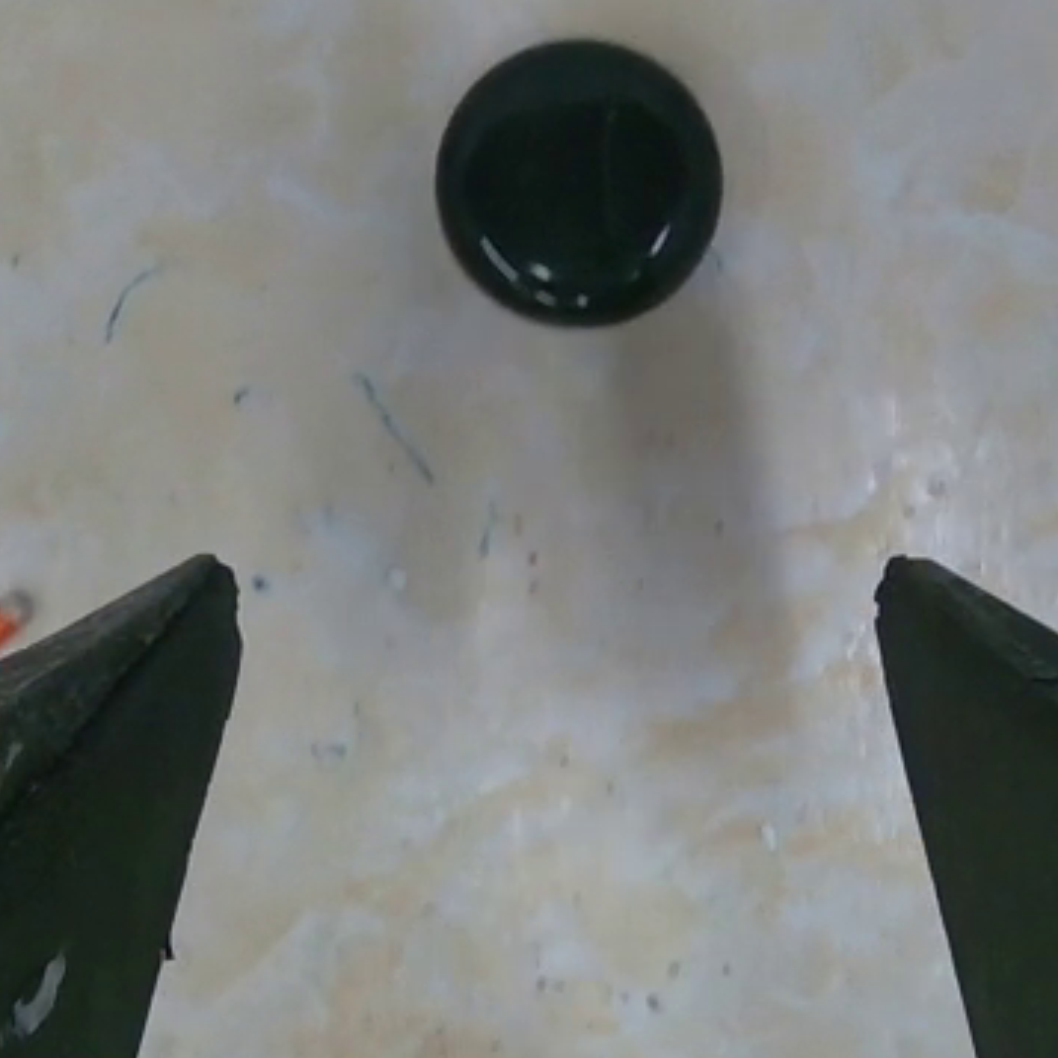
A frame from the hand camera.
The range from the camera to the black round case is 194 millimeters.
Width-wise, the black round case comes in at 48 millimeters.
